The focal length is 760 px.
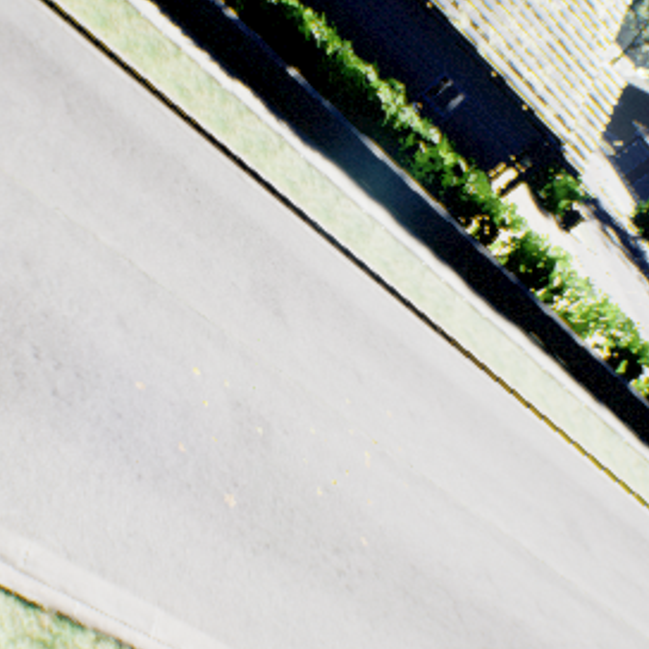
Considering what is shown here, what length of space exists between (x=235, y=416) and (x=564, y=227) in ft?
89.9

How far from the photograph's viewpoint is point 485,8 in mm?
18576

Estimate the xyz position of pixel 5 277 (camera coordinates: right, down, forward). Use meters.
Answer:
(-3.31, -0.50, 7.64)

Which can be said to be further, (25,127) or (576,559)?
(576,559)

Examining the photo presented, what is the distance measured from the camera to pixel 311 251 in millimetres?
13546

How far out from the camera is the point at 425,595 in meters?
10.2

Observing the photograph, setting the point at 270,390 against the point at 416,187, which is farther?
the point at 416,187

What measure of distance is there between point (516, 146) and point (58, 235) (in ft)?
48.2

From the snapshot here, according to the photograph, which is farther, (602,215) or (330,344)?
(602,215)

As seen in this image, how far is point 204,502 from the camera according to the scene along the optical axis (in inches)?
317

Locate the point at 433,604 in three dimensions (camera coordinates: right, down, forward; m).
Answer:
(1.36, 3.57, 10.17)

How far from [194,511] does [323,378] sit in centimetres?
386

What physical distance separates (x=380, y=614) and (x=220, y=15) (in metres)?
11.6

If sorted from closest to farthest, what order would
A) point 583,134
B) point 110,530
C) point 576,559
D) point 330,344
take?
point 110,530, point 330,344, point 576,559, point 583,134

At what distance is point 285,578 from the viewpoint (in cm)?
835

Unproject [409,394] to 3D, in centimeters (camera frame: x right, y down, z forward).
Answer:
(139, 115, 1315)

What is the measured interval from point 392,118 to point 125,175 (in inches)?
331

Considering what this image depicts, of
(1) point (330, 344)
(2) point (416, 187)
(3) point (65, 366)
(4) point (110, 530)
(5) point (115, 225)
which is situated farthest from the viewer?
(2) point (416, 187)

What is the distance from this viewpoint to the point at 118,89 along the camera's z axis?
11650 mm

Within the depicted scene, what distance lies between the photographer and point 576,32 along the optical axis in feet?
66.8

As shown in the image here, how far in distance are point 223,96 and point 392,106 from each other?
424 cm

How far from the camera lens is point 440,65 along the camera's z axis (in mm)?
18880

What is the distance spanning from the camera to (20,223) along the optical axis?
8.25 m
